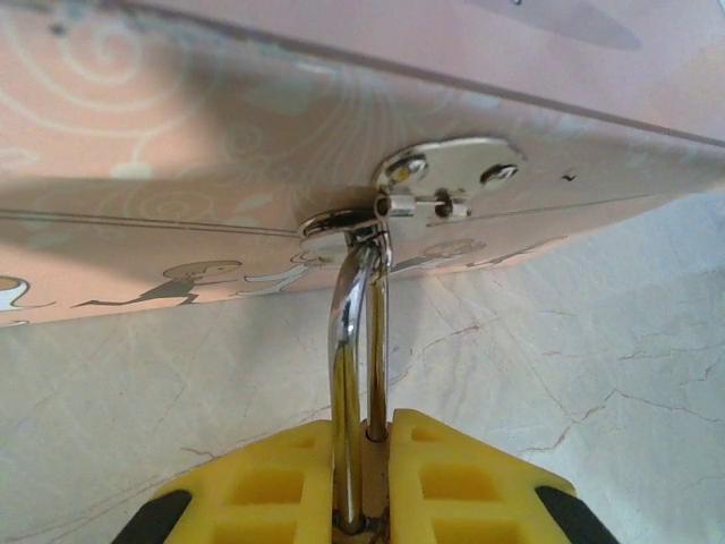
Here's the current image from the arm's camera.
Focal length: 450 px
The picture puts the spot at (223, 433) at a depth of 10.3 cm.
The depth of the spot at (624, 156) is 7.0 cm.
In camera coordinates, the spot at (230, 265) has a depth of 8.0 cm.
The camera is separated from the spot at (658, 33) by 8.3 cm.
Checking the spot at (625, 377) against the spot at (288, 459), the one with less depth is the spot at (288, 459).
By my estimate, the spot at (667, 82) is 7.7 cm from the camera.
